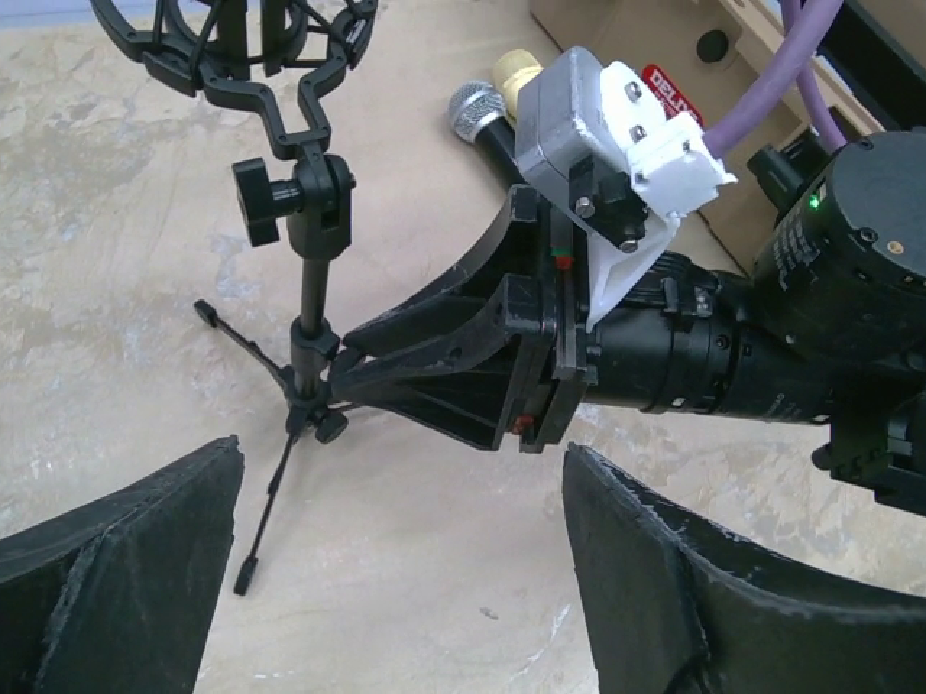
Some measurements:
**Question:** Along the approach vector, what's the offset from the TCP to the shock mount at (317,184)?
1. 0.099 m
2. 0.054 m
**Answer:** 1. 0.099 m

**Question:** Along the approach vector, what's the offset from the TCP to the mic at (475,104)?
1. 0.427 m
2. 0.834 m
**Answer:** 1. 0.427 m

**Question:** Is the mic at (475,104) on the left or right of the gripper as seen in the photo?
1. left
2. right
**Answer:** 2. right

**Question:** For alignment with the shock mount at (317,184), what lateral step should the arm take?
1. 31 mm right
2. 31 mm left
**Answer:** 2. 31 mm left

